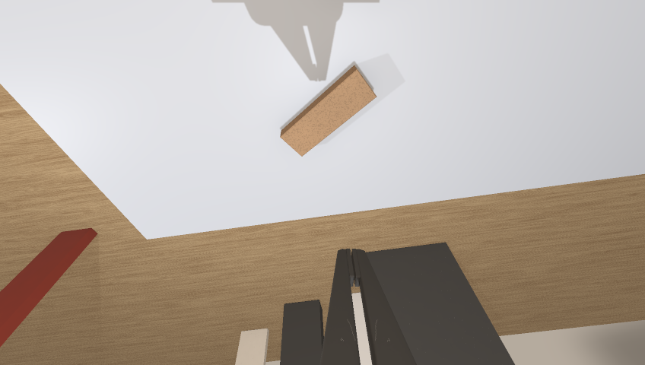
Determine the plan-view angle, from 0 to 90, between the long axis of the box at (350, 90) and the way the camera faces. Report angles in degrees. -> 53
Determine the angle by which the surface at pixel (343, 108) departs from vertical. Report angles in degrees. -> 90
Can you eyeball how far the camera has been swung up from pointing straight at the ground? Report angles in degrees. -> 39
